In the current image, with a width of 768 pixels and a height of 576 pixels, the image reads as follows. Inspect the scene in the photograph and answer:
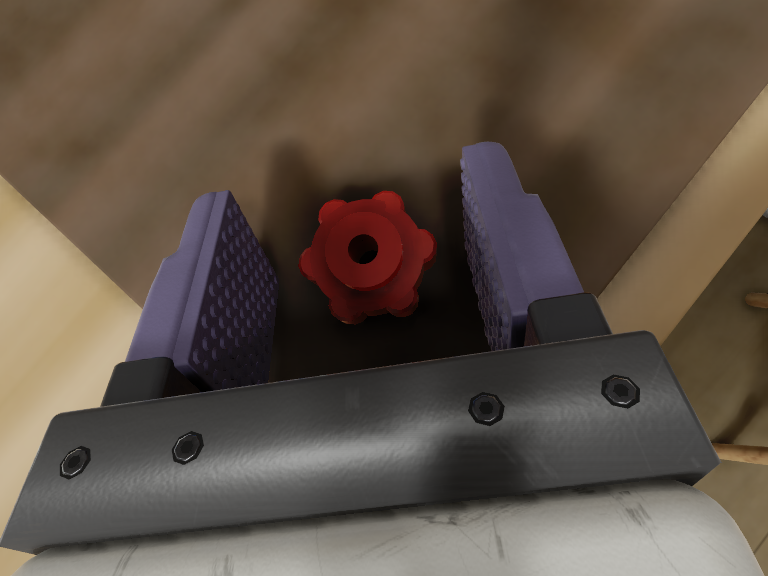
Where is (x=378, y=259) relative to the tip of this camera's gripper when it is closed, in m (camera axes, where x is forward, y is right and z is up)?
(-0.002, 0.006, -0.011)

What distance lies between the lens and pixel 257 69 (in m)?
0.16

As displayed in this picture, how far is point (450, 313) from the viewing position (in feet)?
0.47

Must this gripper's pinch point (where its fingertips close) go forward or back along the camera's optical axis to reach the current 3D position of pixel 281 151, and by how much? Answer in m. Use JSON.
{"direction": "forward", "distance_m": 0.027}

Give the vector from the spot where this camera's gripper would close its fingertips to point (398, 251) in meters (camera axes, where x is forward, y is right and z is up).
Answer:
(-0.002, 0.011, -0.009)

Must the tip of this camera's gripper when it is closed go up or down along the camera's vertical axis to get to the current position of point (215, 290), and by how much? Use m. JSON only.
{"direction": "down", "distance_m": 0.019}

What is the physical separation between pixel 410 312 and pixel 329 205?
1.60 inches

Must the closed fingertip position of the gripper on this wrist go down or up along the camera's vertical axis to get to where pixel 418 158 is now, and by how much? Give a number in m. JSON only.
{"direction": "up", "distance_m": 0.024}

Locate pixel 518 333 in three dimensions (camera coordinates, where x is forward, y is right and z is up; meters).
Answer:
(0.084, 0.025, -0.008)

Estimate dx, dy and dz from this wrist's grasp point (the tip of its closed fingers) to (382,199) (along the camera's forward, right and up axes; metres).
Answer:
(0.007, 0.007, 0.008)

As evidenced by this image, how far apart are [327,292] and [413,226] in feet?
0.10

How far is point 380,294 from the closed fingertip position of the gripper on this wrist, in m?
0.02

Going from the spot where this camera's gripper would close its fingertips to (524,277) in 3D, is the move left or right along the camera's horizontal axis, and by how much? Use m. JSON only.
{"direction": "right", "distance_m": 0.033}

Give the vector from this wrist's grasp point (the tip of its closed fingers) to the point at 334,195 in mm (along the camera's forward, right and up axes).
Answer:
(23, -9, 12)

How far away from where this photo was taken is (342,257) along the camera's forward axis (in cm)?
12.9

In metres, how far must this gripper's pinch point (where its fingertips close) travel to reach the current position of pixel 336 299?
0.02

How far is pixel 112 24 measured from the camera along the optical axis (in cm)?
17.3

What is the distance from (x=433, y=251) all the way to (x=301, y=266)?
39 millimetres

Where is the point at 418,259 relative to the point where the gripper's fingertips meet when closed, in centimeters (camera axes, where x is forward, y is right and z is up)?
(0.3, 1.7, -1.1)

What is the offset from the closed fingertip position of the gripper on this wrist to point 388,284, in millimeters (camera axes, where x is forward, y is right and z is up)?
(3, 9, -18)
